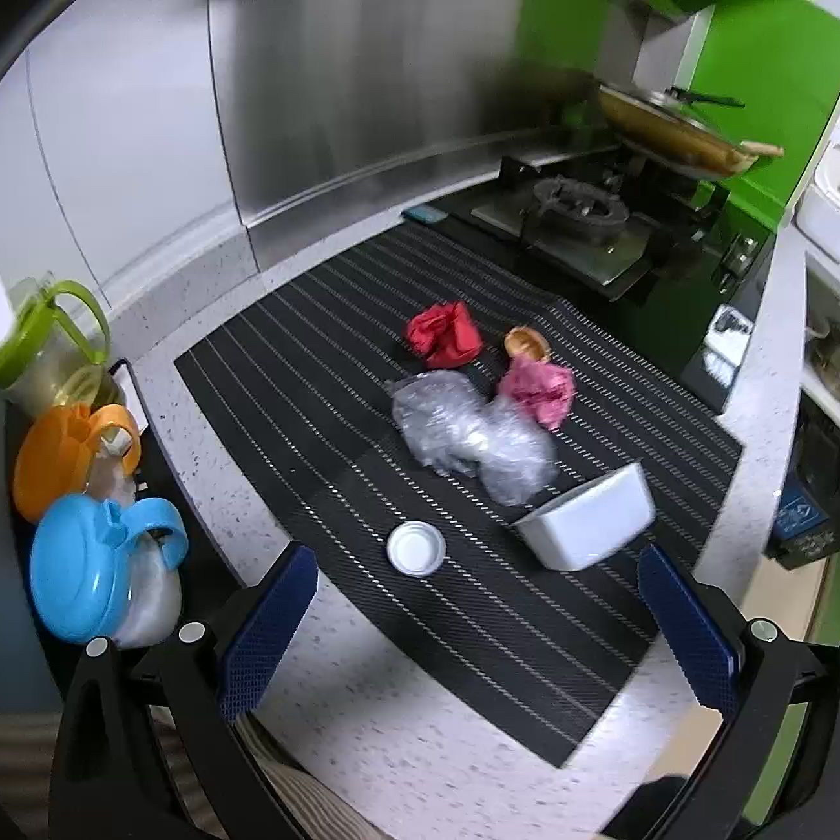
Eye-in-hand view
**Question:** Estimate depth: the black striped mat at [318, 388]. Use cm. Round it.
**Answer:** 28

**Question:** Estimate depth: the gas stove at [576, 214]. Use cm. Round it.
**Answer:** 38

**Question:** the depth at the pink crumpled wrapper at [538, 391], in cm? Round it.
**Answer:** 26

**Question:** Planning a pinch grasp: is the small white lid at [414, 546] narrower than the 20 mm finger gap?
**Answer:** no

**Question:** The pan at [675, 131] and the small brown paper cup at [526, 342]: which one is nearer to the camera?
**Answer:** small brown paper cup

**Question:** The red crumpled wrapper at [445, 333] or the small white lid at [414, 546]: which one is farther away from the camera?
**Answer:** red crumpled wrapper

